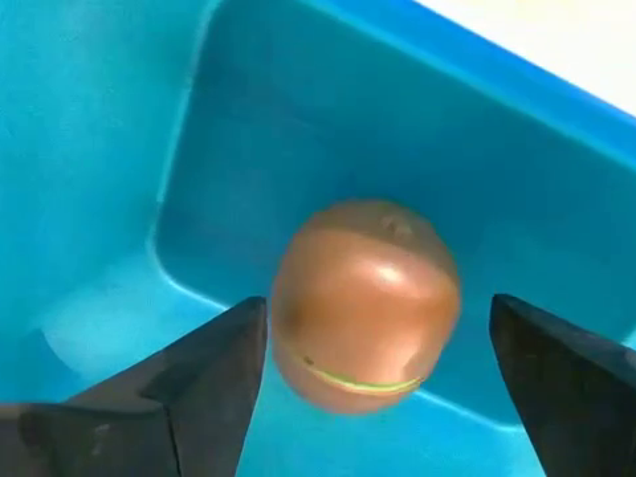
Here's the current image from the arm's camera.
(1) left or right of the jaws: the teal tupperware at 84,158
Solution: left
